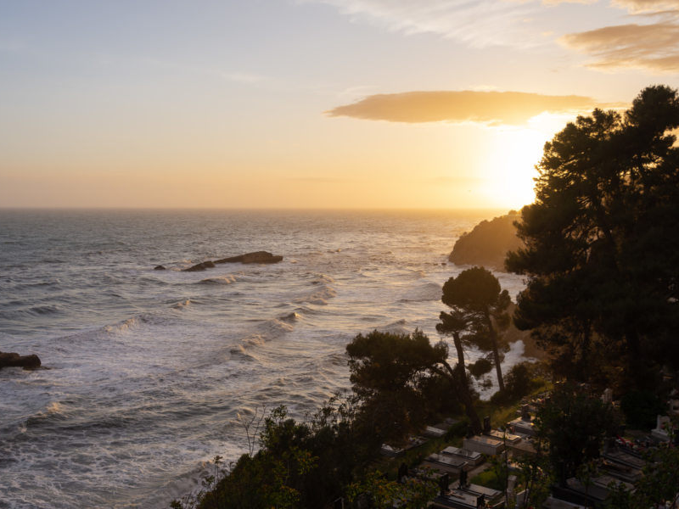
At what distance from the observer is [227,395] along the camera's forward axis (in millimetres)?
32240

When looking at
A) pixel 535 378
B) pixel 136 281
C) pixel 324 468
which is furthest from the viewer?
pixel 136 281

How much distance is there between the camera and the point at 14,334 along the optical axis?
4649 cm

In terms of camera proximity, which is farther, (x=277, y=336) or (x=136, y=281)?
(x=136, y=281)

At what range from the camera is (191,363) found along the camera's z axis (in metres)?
38.1

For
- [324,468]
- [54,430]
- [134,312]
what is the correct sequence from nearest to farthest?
1. [324,468]
2. [54,430]
3. [134,312]

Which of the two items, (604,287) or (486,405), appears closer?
(604,287)

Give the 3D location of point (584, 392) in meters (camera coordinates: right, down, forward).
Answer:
(8.77, 4.94, 20.94)

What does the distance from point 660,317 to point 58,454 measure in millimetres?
24414

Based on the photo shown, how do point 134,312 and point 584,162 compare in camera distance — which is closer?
point 584,162

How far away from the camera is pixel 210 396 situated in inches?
1263

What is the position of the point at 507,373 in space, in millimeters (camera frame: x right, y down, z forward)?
(9377, 6638, 32629)

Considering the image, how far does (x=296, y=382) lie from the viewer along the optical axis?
34.6m

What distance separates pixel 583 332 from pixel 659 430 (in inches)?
244

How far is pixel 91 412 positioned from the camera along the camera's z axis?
2934 cm

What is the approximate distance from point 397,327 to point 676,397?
2714 cm

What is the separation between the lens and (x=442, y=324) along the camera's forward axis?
27.9m

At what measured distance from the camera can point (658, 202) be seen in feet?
78.9

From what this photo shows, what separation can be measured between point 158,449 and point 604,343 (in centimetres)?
1961

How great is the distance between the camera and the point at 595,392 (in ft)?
75.0

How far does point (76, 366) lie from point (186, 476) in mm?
18527

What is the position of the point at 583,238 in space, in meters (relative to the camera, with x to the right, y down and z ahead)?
(10.40, -0.67, 24.90)

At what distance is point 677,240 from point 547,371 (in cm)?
865
